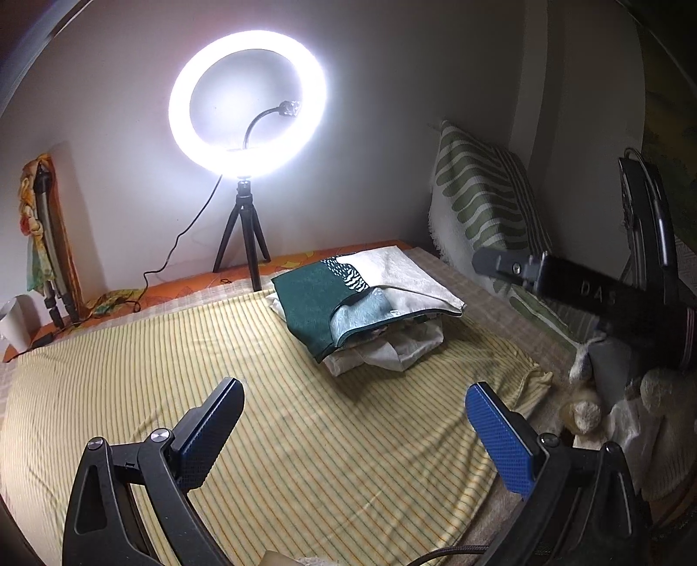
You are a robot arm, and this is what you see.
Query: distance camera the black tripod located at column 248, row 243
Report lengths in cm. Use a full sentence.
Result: In camera coordinates, the black tripod located at column 248, row 243 has a depth of 46.0 centimetres.
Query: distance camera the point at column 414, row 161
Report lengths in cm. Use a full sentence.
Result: In camera coordinates, the point at column 414, row 161 has a depth of 67.0 centimetres.
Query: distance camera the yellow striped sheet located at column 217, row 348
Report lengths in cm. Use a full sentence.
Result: In camera coordinates, the yellow striped sheet located at column 217, row 348 has a depth of 35.2 centimetres.
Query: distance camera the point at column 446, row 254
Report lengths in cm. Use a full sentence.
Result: In camera coordinates, the point at column 446, row 254 has a depth of 69.7 centimetres.
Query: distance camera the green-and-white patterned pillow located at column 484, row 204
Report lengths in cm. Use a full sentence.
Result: In camera coordinates, the green-and-white patterned pillow located at column 484, row 204 has a depth of 63.1 centimetres.
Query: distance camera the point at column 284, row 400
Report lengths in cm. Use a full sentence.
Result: In camera coordinates, the point at column 284, row 400 has a depth of 30.2 centimetres.
